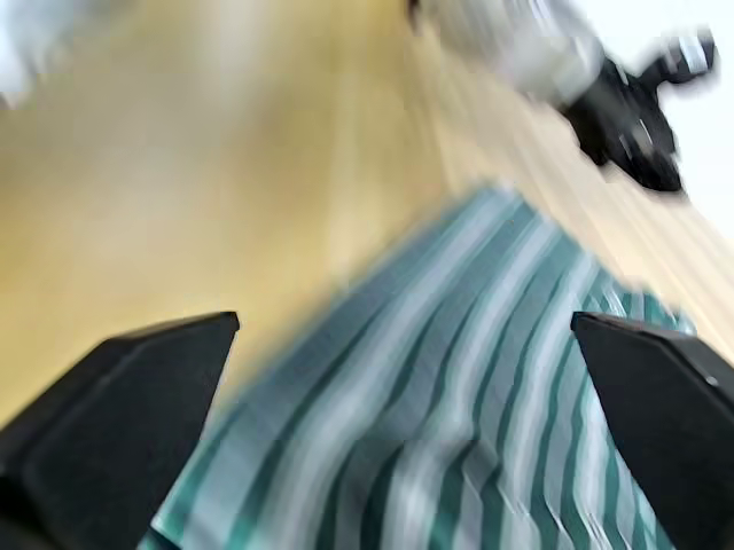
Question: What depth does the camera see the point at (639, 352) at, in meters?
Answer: roughly 0.072 m

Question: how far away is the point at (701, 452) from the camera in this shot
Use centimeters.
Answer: roughly 5.8 cm

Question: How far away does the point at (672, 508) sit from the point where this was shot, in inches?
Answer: roughly 2.5 in

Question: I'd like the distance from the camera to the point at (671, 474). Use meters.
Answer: roughly 0.063 m

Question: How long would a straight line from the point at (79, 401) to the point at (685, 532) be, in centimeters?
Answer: roughly 10.5 cm

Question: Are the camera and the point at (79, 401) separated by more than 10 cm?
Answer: no

